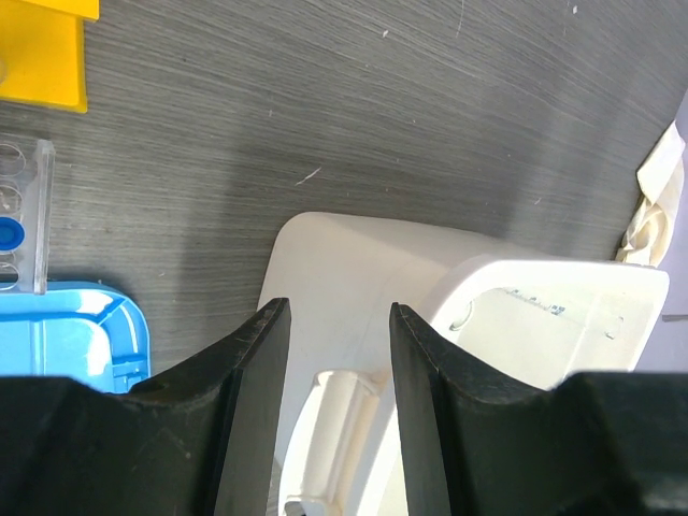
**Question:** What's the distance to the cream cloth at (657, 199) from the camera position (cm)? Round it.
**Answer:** roughly 72 cm

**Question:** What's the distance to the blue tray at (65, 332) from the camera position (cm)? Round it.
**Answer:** roughly 25 cm

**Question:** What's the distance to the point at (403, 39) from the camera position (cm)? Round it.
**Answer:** roughly 33 cm

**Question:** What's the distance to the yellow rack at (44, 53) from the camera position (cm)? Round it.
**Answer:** roughly 20 cm

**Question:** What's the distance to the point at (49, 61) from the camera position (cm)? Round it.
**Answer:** roughly 20 cm

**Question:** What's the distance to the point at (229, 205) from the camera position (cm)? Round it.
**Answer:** roughly 29 cm

